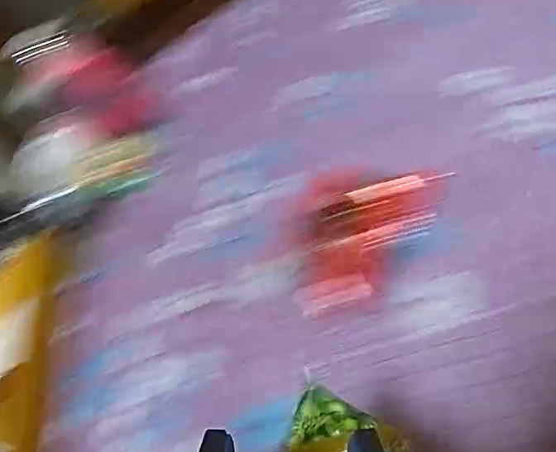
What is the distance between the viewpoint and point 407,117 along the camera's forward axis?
27.1 centimetres

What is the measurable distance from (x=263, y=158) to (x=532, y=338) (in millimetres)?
231

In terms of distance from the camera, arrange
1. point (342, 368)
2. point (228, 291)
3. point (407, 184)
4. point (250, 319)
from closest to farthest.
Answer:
1. point (342, 368)
2. point (407, 184)
3. point (250, 319)
4. point (228, 291)

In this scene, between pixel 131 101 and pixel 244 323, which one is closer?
pixel 244 323

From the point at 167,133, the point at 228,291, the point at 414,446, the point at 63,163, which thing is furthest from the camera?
the point at 63,163

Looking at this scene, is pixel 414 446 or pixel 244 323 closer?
pixel 414 446

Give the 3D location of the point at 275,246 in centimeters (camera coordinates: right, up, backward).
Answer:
(-0.1, -1.1, -27.3)

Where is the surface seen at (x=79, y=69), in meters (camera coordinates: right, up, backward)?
(-0.235, 0.195, -0.562)

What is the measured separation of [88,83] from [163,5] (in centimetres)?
77.0

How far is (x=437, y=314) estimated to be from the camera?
181 millimetres

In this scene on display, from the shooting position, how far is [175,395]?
0.246m

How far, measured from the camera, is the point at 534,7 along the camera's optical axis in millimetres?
262

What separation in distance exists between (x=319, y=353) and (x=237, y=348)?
0.165 ft

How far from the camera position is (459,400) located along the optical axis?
15.2cm

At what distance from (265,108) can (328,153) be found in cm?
11.6

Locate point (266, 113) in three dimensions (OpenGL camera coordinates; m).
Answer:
(-0.009, 0.087, -0.386)

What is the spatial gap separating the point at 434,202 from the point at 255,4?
470mm

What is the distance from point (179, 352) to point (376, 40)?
25.5 cm

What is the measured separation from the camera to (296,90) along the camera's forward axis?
14.91 inches

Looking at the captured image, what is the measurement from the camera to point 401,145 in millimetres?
258

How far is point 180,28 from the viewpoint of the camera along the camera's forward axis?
4.124 feet

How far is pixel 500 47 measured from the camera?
258 mm

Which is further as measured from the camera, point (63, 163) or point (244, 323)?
point (63, 163)
